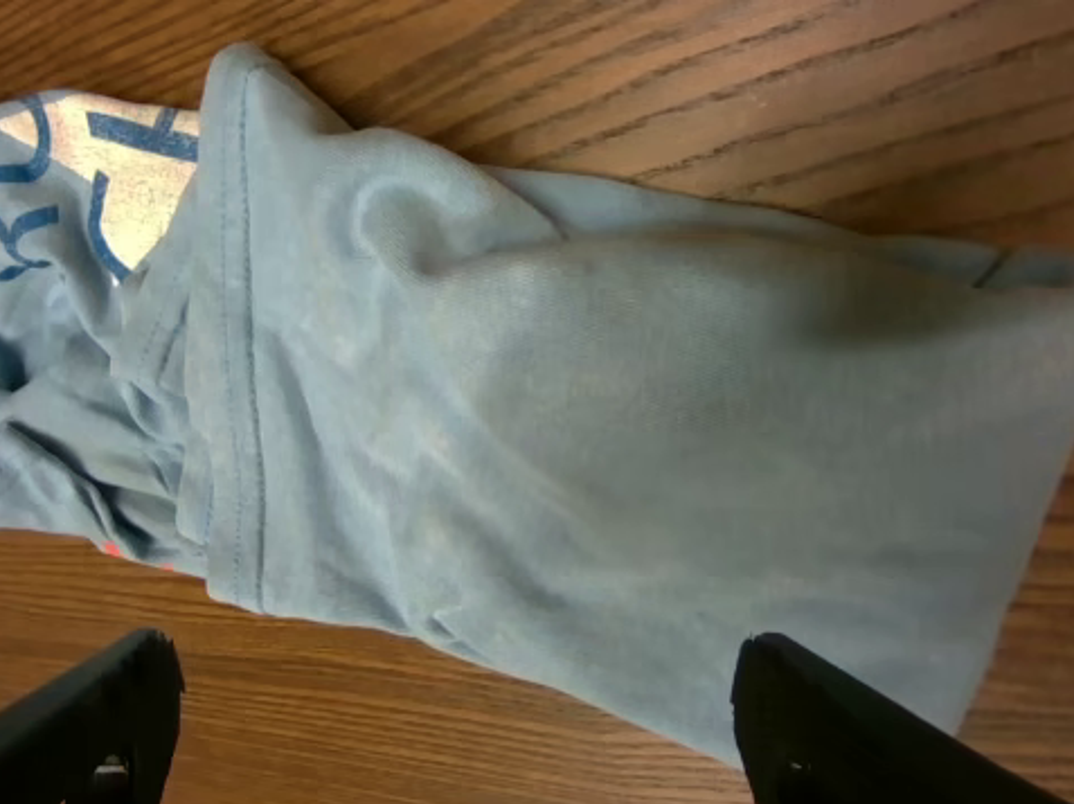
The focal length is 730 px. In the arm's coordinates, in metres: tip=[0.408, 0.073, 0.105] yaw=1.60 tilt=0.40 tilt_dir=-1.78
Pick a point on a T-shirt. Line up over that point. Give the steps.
T-shirt: pixel (579, 426)
Spot straight below the gripper: (604, 426)
Offset right in the picture ≈ -0.006 m
Offset up in the picture ≈ -0.001 m
Picture right, in the arm's axes = (cos(yaw), sin(yaw)) = (cos(1.60), sin(1.60)) = (-0.029, 1.000)
Picture up, in the arm's axes = (-sin(yaw), cos(yaw)) = (-1.000, -0.029)
Move = offset right · picture right + offset up · picture up = -0.006 · (-0.029, 1.000) + (-0.001) · (-1.000, -0.029) = (0.001, -0.006) m
New position = tip + move = (0.408, 0.073) + (0.001, -0.006) = (0.409, 0.067) m
Length of the move = √(0.001² + (-0.006)²) = 0.006 m
Already lined up (within 0.02 m)? 0.006 < 0.02, so yes
